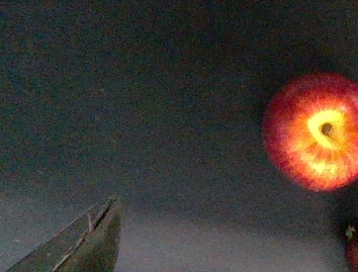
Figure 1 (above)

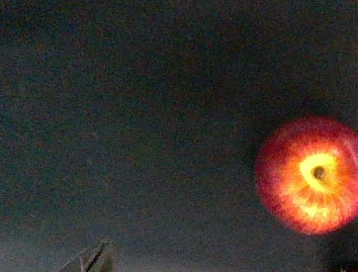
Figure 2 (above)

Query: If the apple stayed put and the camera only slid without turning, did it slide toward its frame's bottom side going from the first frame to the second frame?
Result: No
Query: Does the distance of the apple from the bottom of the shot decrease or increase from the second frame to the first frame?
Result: Increase
